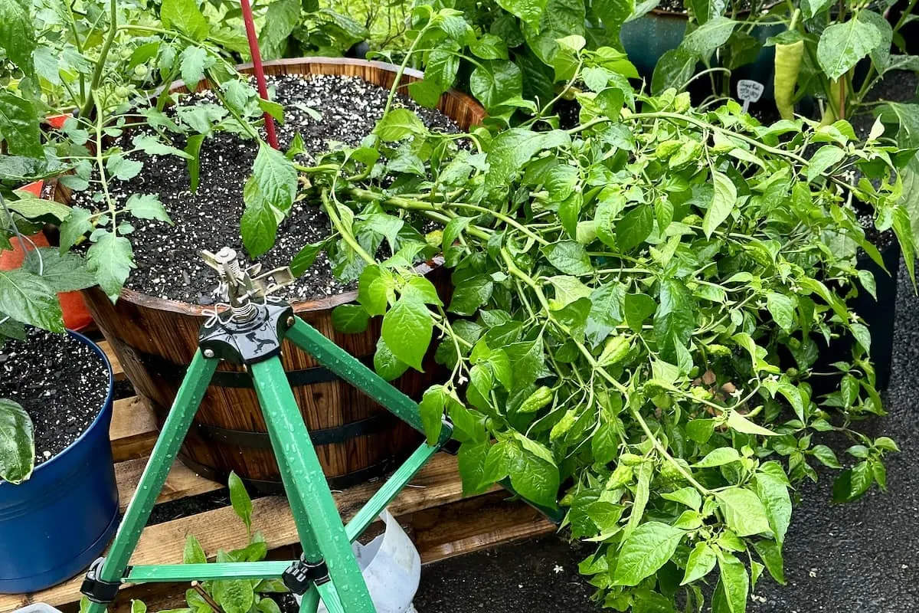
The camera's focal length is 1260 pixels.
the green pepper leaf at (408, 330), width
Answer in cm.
Roughly 5.6 centimetres
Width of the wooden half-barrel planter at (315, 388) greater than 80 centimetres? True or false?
False
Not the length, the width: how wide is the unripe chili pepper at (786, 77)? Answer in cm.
Roughly 3.5 centimetres
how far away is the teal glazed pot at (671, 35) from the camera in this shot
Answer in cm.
Roughly 233.3 centimetres
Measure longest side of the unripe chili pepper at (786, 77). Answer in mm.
Roughly 120 millimetres
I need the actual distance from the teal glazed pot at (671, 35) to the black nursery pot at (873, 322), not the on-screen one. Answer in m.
Roughly 0.643 metres
